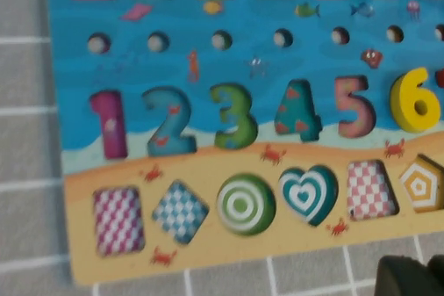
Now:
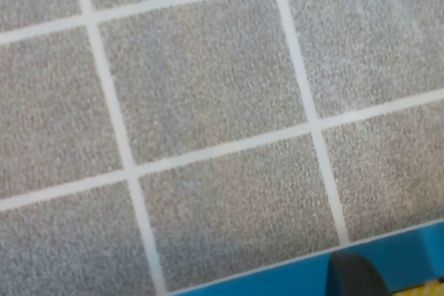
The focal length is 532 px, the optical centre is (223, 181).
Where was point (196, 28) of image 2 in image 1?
out of view
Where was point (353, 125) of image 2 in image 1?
out of view
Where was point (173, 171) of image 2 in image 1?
out of view
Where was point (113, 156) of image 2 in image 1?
out of view
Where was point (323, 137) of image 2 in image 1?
out of view
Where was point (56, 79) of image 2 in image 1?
out of view
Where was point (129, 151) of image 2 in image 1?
out of view
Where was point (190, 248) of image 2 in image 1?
out of view
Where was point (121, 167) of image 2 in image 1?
out of view
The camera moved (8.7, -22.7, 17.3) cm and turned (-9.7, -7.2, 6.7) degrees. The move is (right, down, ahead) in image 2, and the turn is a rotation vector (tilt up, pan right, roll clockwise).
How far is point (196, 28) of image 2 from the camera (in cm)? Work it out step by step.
In image 1: out of view, so can't triangulate
Depth ≈ 13.1 cm
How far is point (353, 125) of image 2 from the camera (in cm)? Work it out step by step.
In image 1: out of view, so can't triangulate
Depth ≈ 13.3 cm
